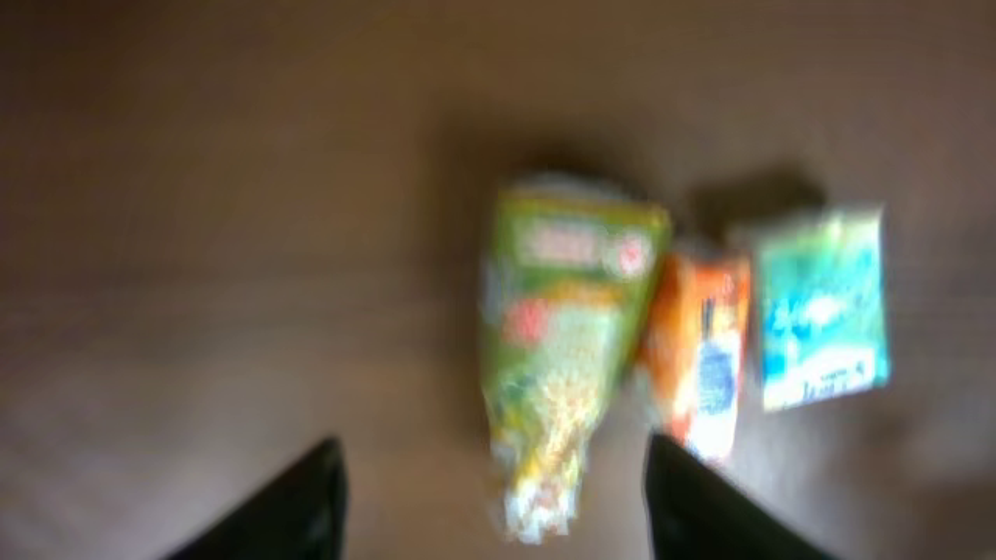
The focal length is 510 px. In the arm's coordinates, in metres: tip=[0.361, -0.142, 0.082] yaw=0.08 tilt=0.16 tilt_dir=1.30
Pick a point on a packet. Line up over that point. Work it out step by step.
Packet: at (576, 238)
Where the gripper would land: (486, 326)
Offset right in the image ~ 0.024 m
Offset up in the image ~ 0.030 m
Image right, in the arm's axes = (cos(yaw), sin(yaw)) = (cos(0.08), sin(0.08)) = (0.997, 0.080)
Image up, in the arm's axes = (-sin(yaw), cos(yaw)) = (-0.080, 0.997)
Move = offset right * image right + offset up * image up = 0.024 * (0.997, 0.080) + 0.030 * (-0.080, 0.997) = (0.022, 0.032) m
Target = tip + move = (0.361, -0.142) + (0.022, 0.032) = (0.383, -0.110) m
Distance to move = sqrt(0.022**2 + 0.032**2) = 0.039 m
Already lined up (within 0.02 m)? 0.039 >= 0.02, so no
